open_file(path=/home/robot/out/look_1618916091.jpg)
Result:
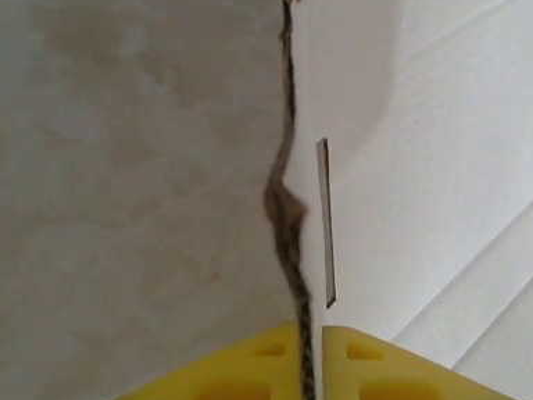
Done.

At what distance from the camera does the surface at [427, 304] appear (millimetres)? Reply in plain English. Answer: Its depth is about 165 mm.
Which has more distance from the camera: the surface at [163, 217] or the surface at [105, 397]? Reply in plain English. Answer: The surface at [163, 217] is more distant.
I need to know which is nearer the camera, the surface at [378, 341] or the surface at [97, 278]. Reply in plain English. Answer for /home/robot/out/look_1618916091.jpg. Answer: The surface at [378, 341] is closer to the camera.
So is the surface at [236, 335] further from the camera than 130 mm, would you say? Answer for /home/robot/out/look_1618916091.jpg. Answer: Yep.
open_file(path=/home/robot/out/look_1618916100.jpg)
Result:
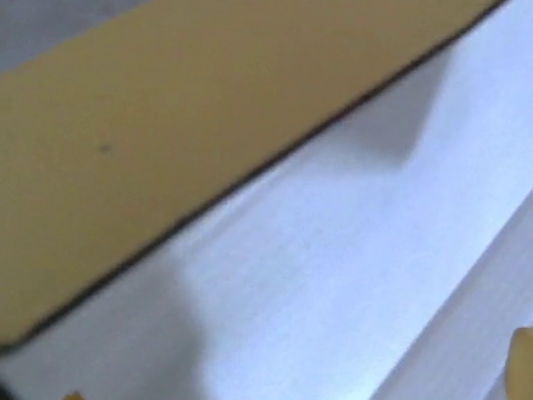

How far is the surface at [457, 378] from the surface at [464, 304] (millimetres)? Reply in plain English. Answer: approx 24 mm
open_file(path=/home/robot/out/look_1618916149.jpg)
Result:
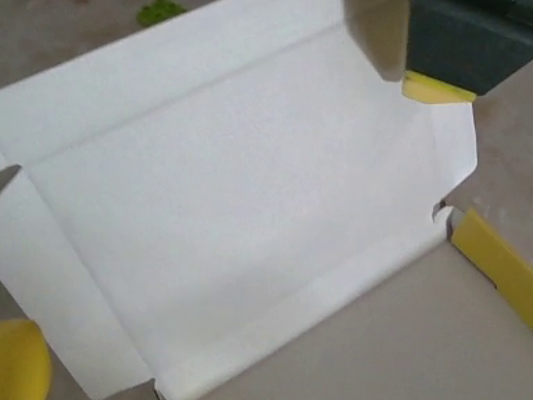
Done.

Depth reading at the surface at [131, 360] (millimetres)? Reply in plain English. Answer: That's 273 mm.
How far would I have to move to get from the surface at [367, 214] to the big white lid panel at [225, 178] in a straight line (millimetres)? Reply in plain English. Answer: Somewhere around 91 mm.
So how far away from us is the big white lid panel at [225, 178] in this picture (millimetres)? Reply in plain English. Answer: Estimated at 250 mm.
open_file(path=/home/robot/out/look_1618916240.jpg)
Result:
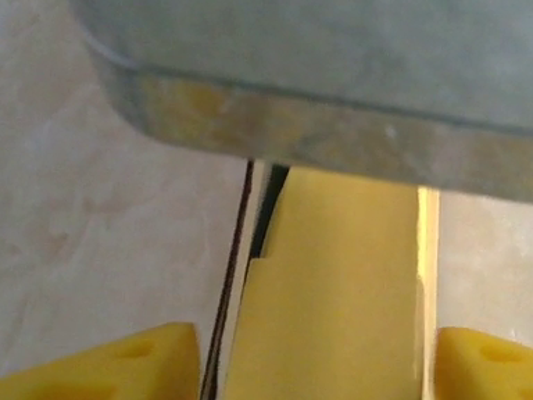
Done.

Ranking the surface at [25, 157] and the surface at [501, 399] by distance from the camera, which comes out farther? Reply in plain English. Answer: That's the surface at [25, 157].
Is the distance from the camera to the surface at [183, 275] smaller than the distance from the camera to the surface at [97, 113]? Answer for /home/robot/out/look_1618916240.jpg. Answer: Yep.
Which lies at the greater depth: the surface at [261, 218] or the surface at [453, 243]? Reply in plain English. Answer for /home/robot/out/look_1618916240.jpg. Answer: The surface at [453, 243] is farther.
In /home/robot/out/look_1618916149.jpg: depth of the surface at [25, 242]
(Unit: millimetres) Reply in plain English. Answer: 223 mm from the camera.
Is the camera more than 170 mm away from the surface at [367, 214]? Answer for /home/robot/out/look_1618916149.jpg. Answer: Yep.
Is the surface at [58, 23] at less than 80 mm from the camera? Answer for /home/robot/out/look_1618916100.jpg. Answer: Nope.
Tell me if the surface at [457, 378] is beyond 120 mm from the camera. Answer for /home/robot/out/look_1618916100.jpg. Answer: Yep.
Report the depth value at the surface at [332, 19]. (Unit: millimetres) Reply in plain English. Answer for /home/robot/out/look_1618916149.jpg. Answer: I'd say 235 mm.
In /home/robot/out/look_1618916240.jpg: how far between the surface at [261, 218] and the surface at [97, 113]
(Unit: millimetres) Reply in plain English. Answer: 199 mm
